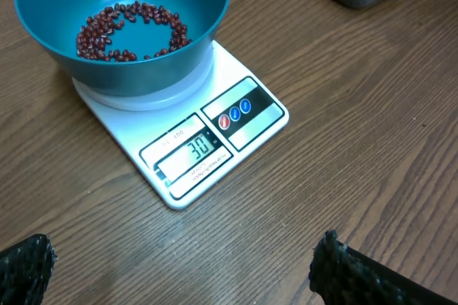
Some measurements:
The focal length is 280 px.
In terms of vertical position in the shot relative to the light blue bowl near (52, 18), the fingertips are further down.
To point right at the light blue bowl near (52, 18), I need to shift 11.7 centimeters left and 7.3 centimeters up.
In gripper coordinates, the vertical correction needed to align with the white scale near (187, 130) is 2.0 centimeters down.
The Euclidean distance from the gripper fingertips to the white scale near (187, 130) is 16.8 centimeters.
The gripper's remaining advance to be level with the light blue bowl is 19.3 centimeters.
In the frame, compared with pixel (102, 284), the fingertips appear higher.
